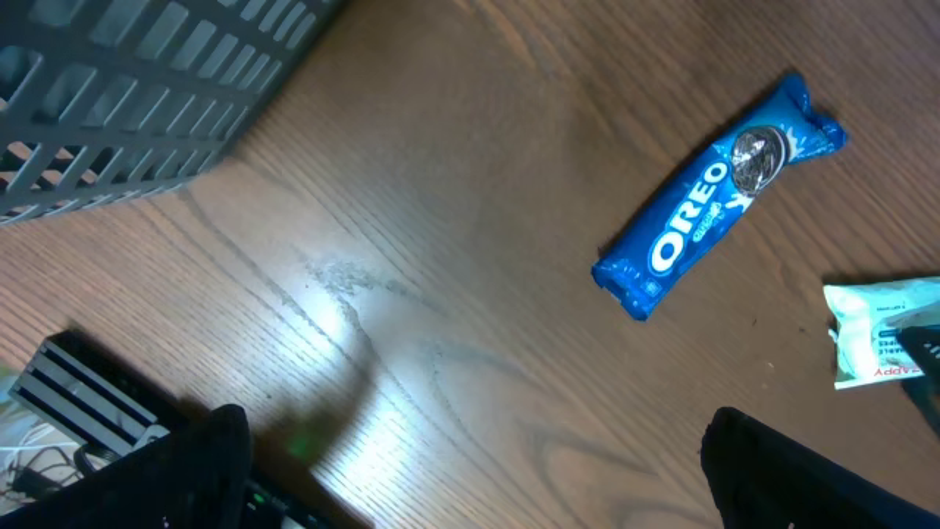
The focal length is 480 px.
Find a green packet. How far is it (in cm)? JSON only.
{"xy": [883, 307], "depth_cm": 35.4}
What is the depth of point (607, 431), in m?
0.390
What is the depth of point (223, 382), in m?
0.387
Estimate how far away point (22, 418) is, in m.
0.375
